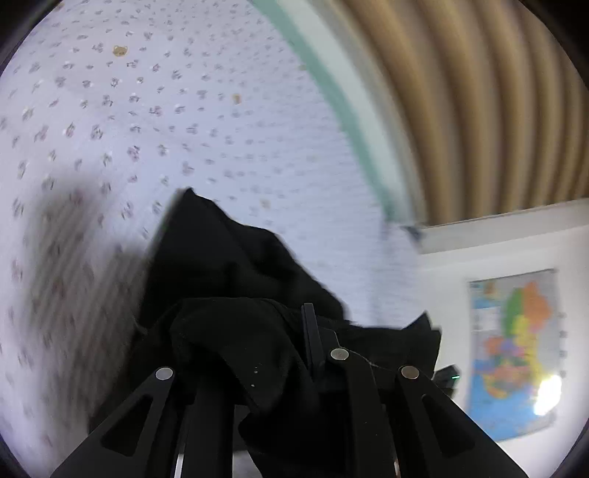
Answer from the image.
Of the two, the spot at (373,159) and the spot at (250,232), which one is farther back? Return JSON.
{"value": "spot at (373,159)"}
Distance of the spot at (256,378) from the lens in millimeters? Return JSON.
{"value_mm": 70}
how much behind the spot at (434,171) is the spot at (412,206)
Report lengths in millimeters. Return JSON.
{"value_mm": 209}
